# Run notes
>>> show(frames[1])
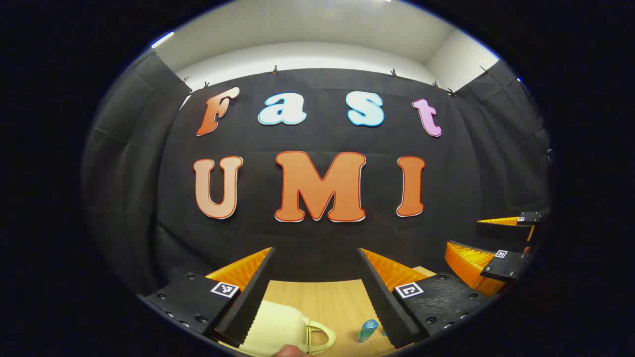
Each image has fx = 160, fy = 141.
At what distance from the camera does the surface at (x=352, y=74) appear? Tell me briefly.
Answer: 60.0 cm or so.
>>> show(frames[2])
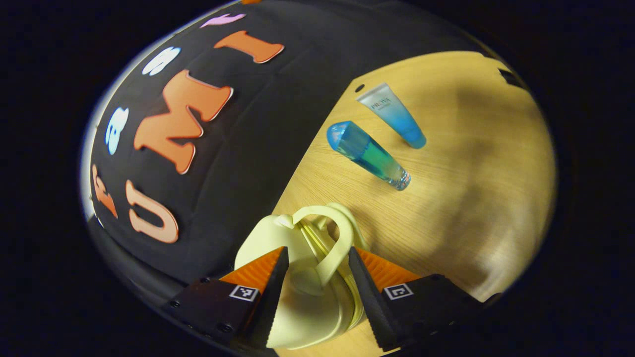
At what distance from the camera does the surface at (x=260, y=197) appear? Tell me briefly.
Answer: It's about 55.2 cm away.
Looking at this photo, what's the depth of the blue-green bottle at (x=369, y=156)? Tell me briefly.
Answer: 14.3 cm.
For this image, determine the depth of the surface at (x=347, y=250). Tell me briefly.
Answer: Roughly 13.0 cm.
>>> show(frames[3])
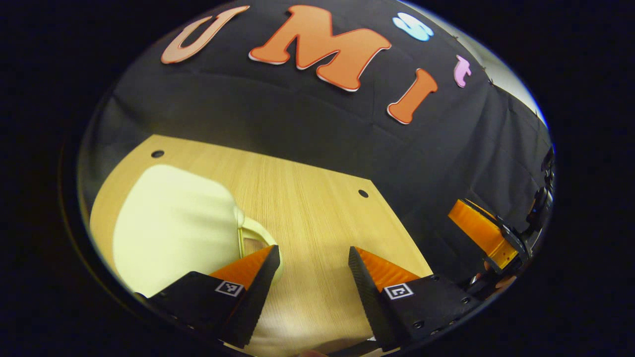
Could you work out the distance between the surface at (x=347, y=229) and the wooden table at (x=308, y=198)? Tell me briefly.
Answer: Approximately 17.3 cm.
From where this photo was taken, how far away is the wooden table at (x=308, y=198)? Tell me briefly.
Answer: The wooden table at (x=308, y=198) sits about 51.6 cm away.
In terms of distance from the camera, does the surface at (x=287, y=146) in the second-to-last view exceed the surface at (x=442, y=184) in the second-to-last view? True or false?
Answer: True.
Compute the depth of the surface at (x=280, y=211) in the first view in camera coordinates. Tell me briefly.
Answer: Estimated at 54.9 cm.
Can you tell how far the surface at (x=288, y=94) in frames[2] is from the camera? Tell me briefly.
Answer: Maybe 47.2 cm.
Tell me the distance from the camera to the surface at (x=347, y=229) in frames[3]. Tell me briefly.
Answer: Estimated at 46.9 cm.
